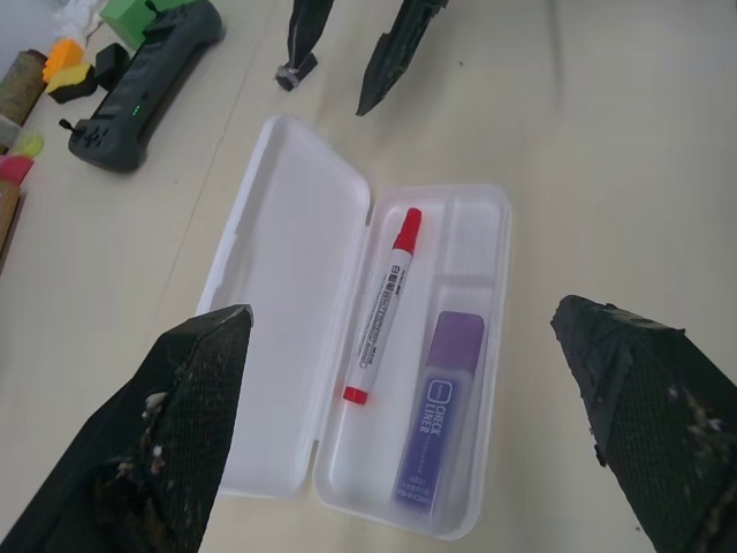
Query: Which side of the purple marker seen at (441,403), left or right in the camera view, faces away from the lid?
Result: right
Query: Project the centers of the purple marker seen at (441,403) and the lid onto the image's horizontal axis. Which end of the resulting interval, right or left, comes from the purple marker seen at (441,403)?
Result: right
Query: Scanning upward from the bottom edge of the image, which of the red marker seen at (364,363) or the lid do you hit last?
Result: the lid
